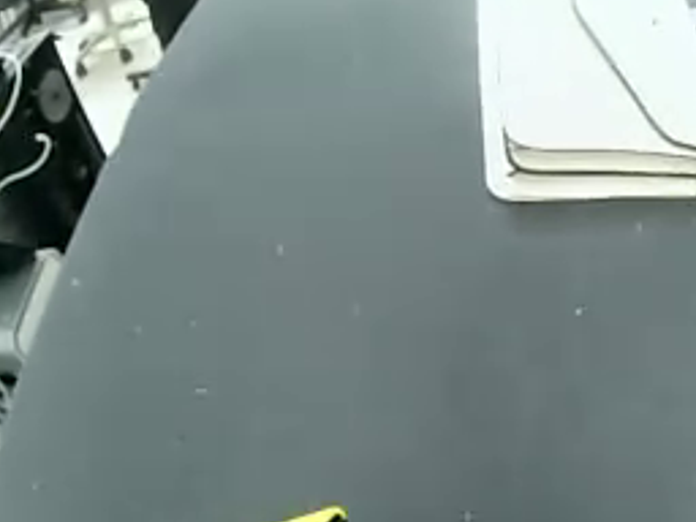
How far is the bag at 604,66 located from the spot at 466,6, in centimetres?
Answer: 21.9 cm.
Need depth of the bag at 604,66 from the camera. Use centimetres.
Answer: 27.3 cm.
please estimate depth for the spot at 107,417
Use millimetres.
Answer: 272 mm.
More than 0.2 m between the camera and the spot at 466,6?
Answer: Yes.
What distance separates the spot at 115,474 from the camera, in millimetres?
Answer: 251 mm.
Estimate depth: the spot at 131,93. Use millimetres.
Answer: 1936 mm.
